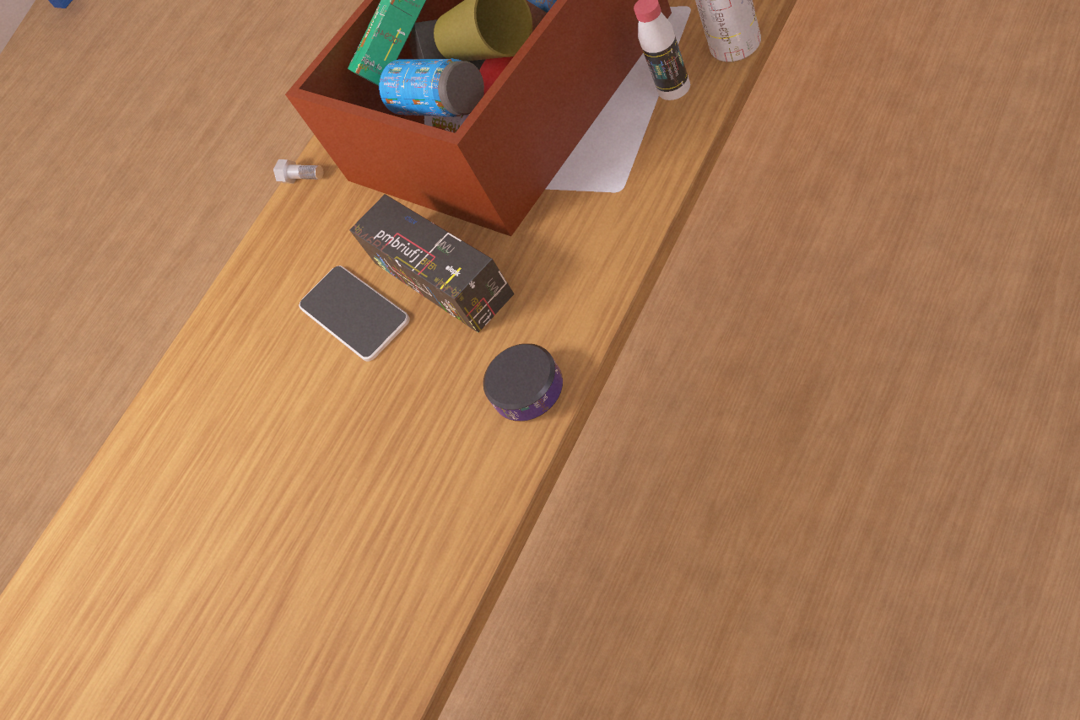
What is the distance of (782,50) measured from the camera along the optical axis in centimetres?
252.6

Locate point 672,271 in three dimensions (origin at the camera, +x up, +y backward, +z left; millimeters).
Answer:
(185, -2297, -277)

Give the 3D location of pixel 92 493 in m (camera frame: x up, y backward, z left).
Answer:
(-0.168, -1.390, 0.564)

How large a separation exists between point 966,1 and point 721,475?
4.044ft

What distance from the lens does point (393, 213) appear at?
53.71 inches

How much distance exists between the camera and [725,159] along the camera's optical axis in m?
2.410

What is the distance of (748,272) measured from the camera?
87.75 inches

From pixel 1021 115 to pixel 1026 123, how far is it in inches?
0.99

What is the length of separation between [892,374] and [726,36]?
866 mm

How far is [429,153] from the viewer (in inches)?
51.44

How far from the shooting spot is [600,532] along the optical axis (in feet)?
6.672

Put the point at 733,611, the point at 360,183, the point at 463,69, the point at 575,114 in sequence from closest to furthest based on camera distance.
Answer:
the point at 463,69
the point at 575,114
the point at 360,183
the point at 733,611

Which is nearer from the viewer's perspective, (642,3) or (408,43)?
(642,3)

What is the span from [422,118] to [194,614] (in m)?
0.735

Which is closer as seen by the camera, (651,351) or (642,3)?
(642,3)

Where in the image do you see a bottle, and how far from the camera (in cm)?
(661, 51), 134.0 cm

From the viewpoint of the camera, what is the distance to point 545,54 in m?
1.313

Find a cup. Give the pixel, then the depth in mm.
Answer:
(494,24), 1379 mm

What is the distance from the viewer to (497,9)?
1.361 meters
